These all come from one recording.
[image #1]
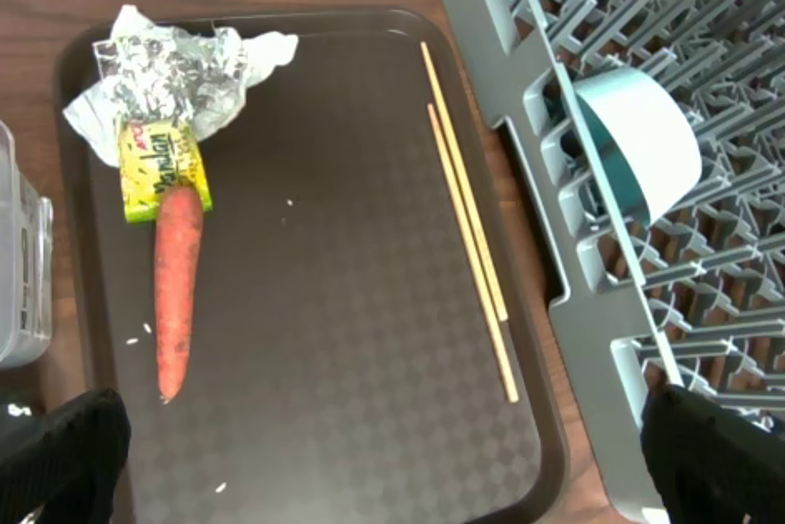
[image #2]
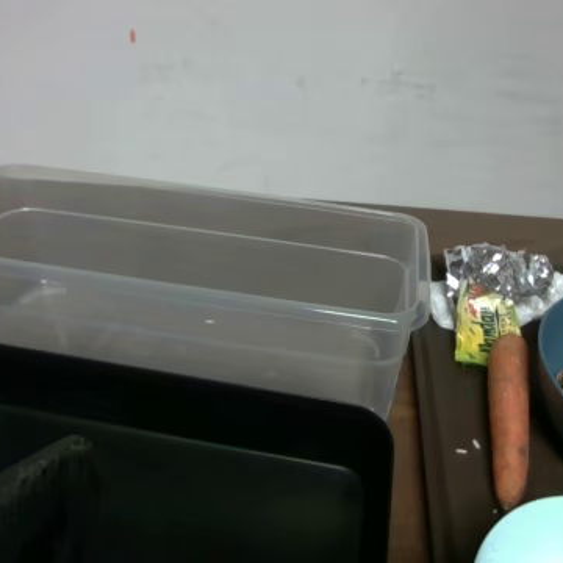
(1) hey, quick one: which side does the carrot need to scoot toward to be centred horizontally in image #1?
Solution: Right
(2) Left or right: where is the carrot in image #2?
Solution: Right
